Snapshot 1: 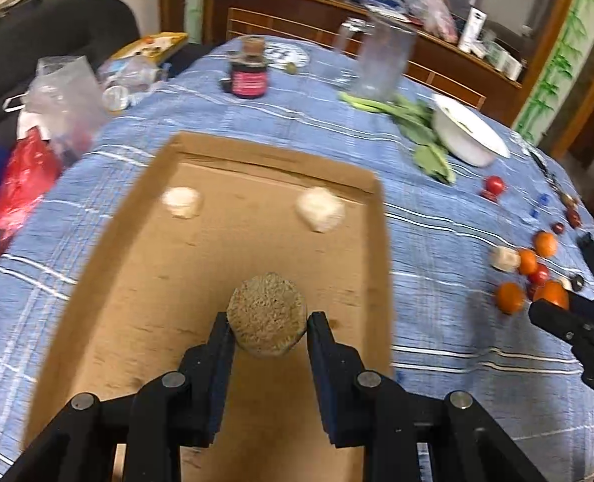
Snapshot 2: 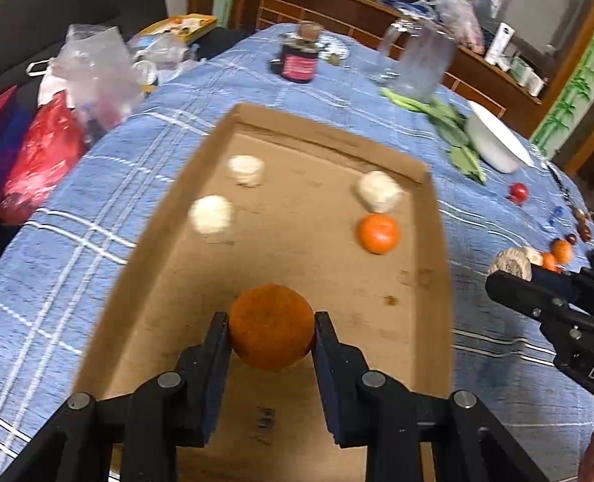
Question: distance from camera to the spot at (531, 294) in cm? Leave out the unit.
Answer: 12.9

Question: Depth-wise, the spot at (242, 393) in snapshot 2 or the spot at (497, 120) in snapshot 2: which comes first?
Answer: spot at (242, 393) in snapshot 2

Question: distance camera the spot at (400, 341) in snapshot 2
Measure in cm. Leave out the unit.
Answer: 21.0

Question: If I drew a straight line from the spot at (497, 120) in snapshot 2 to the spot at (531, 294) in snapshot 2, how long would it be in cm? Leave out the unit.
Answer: 47.6

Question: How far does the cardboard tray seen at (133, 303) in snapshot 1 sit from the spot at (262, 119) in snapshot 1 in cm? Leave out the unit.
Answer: 27.3

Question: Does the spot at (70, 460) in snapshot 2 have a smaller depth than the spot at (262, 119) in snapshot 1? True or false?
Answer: True

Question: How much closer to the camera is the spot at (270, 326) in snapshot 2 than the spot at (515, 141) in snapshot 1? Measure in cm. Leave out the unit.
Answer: 44.2

